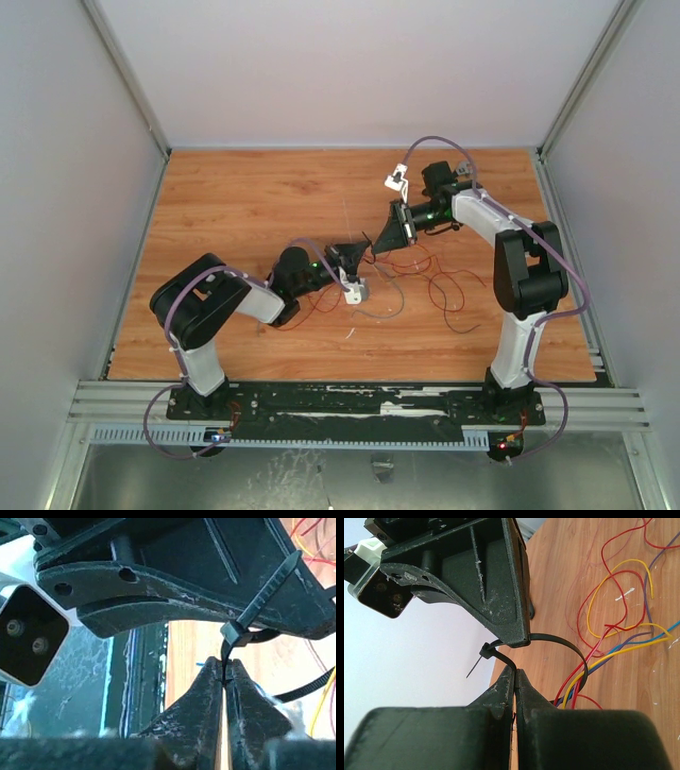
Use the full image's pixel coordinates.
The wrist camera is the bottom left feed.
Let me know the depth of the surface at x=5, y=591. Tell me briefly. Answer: The camera is 20.9 cm from the surface at x=5, y=591.
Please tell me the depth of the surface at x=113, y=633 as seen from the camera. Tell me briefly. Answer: 21.4 cm or so.
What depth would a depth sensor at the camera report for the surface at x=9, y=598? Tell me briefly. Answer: 20.6 cm or so.
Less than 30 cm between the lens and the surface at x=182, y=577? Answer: Yes
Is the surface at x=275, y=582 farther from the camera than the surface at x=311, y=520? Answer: No
